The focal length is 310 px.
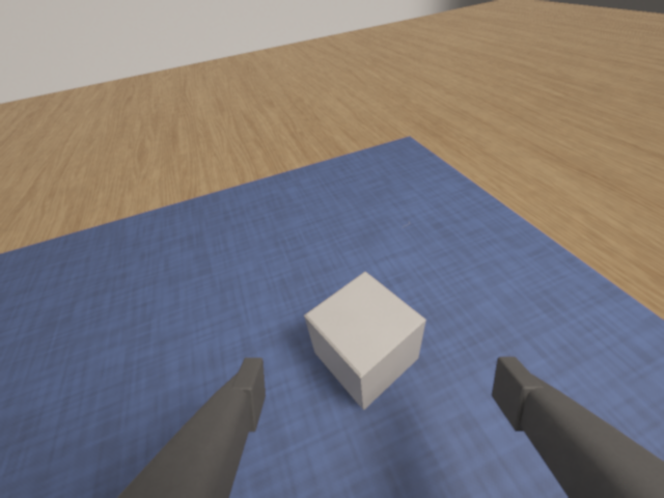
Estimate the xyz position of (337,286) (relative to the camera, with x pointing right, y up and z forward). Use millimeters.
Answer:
(4, -29, 235)

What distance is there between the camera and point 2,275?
0.931 feet

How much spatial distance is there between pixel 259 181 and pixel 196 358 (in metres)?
0.210

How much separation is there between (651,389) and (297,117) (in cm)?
238.0

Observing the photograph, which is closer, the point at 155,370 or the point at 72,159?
the point at 155,370

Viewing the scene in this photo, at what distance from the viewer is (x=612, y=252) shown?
111.8 cm

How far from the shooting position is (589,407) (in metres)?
0.163

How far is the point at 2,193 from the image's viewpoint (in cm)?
190.6

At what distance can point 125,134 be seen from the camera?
238.1cm

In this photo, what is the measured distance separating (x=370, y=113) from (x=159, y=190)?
1.454 metres

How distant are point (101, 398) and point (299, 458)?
5.14 inches

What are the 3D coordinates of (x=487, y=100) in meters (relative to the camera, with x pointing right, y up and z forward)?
(1.068, 1.025, 2.151)

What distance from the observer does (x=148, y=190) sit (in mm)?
1755

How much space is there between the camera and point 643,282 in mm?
1019

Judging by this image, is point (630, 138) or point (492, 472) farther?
point (630, 138)

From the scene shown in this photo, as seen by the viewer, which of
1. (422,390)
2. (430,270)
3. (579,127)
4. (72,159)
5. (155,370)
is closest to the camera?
(422,390)

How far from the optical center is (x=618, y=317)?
0.195 meters
